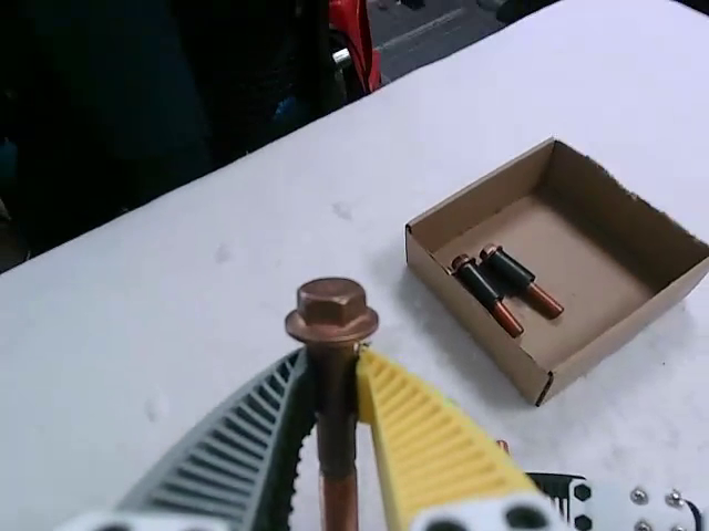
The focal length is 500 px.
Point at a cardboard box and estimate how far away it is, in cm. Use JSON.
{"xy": [609, 254], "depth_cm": 40.8}
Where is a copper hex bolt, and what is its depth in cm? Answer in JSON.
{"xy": [493, 254], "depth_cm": 39.6}
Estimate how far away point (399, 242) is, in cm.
43.7
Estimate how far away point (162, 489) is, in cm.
8.3
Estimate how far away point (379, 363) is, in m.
0.118
